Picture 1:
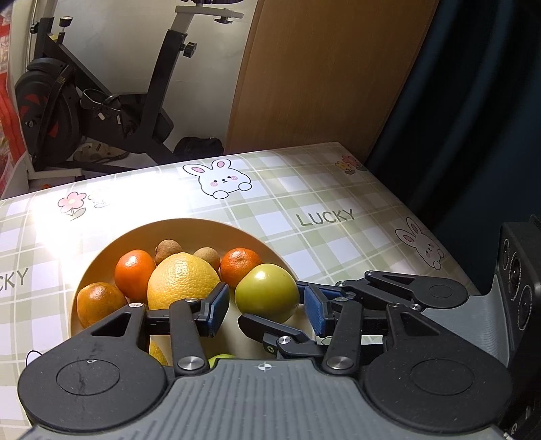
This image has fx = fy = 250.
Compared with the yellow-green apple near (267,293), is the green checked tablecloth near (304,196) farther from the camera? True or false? True.
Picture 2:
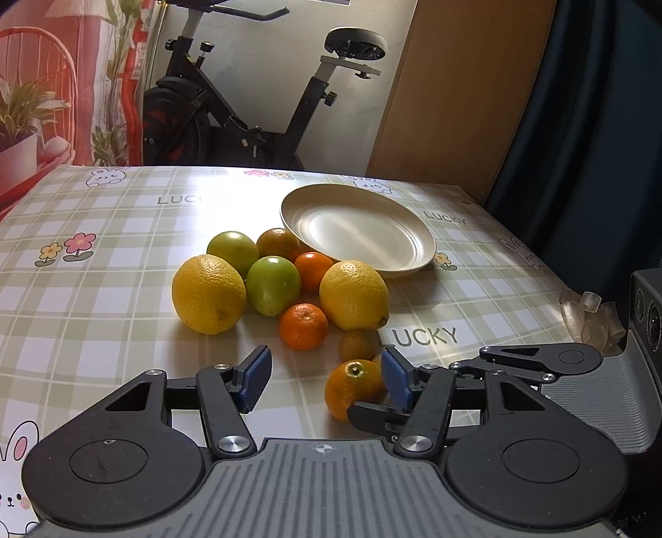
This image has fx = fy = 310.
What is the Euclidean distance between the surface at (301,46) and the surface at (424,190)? 94.3 cm.
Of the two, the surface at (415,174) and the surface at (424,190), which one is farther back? The surface at (415,174).
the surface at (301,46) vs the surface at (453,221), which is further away The surface at (301,46).
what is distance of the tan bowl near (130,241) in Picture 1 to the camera 19.7 cm.
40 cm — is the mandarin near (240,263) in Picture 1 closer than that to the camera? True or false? True.
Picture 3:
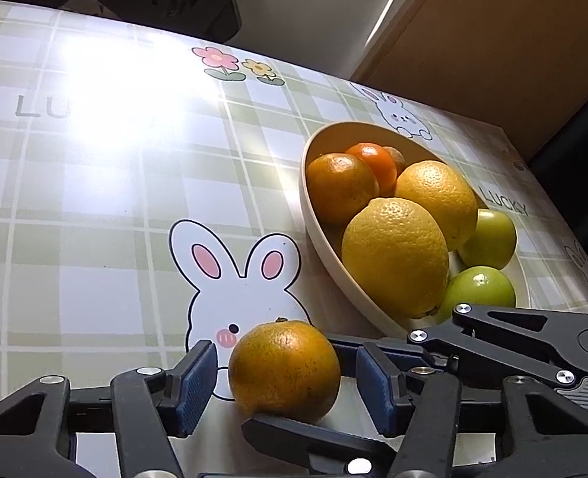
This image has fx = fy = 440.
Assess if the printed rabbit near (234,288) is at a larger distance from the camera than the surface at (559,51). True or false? False.
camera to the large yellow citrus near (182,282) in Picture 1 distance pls 15.2 cm.
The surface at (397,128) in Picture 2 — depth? 62.6 cm.
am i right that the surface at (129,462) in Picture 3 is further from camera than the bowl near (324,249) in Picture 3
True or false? False.
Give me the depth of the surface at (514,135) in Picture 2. 56.3 cm.
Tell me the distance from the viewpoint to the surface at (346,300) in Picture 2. 23.0 cm.
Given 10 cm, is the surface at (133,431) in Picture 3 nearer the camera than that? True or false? True.
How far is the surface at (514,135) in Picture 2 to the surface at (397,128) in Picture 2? 28.3 cm.
